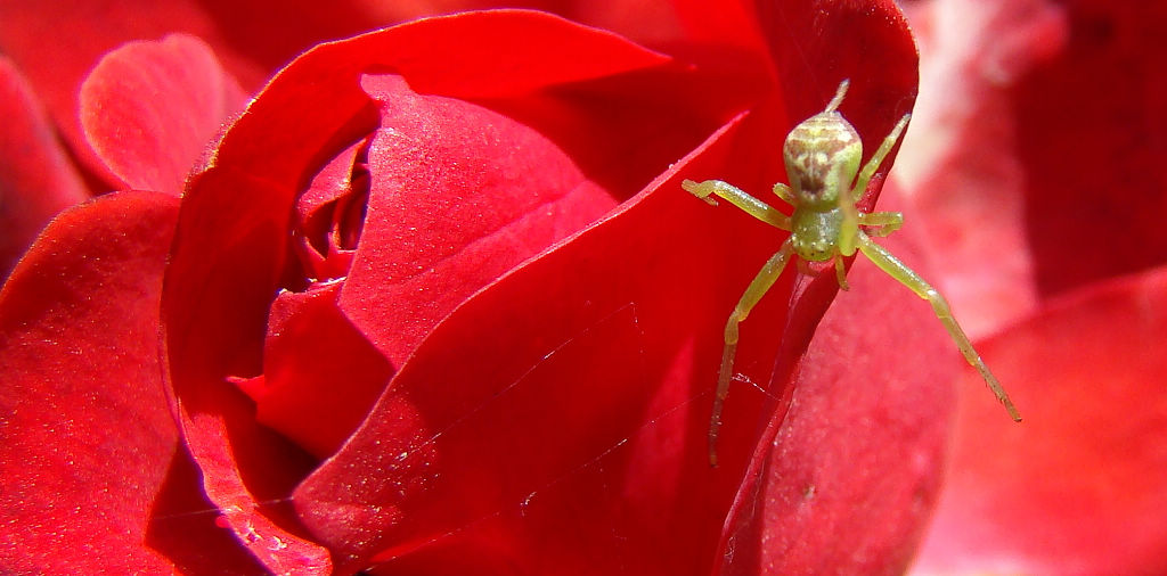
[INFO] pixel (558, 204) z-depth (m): 0.07
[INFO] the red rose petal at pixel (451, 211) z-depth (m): 0.07
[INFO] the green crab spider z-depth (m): 0.08
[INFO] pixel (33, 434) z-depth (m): 0.07
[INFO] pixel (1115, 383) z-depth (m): 0.10
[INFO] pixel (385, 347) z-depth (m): 0.07
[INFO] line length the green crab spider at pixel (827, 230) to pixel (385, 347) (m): 0.02
